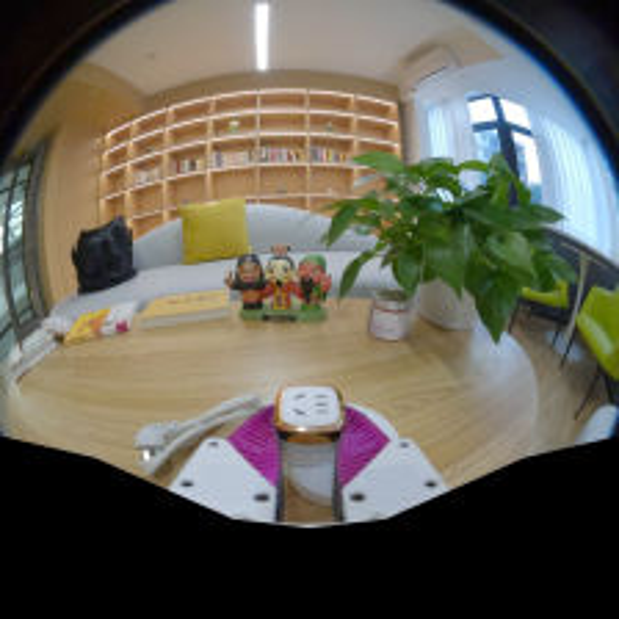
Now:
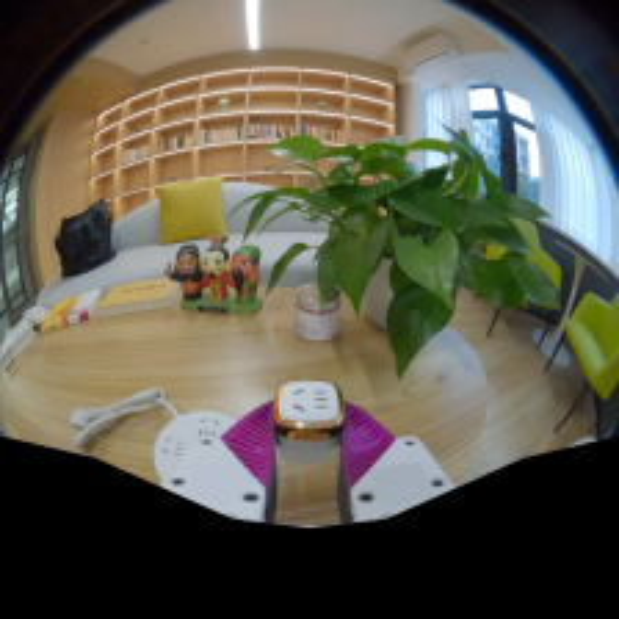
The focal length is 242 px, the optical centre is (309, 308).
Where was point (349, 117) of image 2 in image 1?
[357, 138]
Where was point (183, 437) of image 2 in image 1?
hidden
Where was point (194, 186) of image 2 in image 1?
[217, 206]
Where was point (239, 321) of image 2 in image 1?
[310, 328]
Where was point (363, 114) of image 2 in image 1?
[369, 134]
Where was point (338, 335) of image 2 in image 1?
[408, 334]
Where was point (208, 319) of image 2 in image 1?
[276, 327]
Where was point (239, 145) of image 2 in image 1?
[252, 167]
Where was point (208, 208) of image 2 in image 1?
[233, 228]
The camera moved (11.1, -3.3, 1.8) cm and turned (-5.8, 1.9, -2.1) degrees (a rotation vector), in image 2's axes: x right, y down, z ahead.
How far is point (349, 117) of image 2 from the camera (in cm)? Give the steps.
In image 1: (357, 138)
Lens distortion: too large to triangulate
Depth by eye ≈ 203.7 cm
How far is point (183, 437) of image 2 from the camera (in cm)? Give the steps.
In image 1: hidden, so can't triangulate
Depth by eye ≈ 17.9 cm
